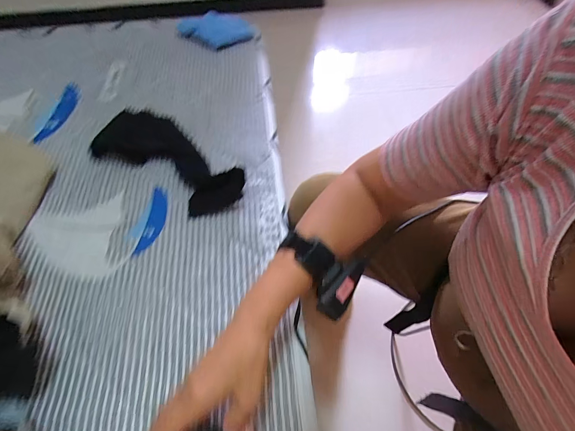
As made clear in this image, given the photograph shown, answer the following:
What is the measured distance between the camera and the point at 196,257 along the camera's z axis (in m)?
0.399

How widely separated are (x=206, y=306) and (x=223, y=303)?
2.0cm

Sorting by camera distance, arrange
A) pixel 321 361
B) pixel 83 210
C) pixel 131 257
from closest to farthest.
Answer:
1. pixel 131 257
2. pixel 83 210
3. pixel 321 361

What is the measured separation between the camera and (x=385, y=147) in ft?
1.018

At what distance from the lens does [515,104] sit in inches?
7.88

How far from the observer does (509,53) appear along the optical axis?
21.1cm

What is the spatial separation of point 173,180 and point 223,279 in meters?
0.187

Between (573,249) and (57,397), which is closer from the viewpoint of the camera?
(573,249)

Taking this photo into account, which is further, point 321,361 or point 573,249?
point 321,361

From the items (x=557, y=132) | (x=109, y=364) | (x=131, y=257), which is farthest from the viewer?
(x=131, y=257)

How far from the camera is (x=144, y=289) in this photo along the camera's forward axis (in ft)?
1.230

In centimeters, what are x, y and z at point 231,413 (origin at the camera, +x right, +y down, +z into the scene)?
(-5.0, 17.5, 25.9)

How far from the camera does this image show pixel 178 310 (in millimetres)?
358

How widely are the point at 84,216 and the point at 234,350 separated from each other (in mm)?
333

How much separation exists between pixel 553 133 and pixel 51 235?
0.566m

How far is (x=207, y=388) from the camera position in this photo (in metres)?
0.252

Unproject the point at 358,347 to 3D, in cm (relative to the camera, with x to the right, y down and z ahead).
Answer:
(17.6, 32.4, 72.3)

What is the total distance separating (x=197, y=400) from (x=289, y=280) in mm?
129

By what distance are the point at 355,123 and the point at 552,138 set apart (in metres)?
1.591

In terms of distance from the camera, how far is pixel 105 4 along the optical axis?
5.696 ft

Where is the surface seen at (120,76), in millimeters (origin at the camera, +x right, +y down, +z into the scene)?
(-345, -289, 607)

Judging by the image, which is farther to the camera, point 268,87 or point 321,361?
point 321,361

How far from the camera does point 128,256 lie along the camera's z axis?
40.1 cm
